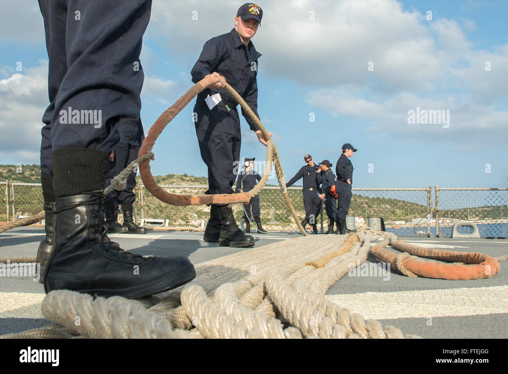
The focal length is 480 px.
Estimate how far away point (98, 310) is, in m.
1.765
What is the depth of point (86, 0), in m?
2.165
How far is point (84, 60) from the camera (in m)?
2.135
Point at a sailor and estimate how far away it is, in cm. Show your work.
Pixel: (227, 117)
Opposite edges: (219, 243), (243, 5)
Size in pixels = sqrt((243 - 219)^2 + (243 - 5)^2) = 239 px
Actual size ≈ 209.5 cm
Distance = focal length * actual size / size in pixels = 480 * 209.5 / 239 = 420.8 cm
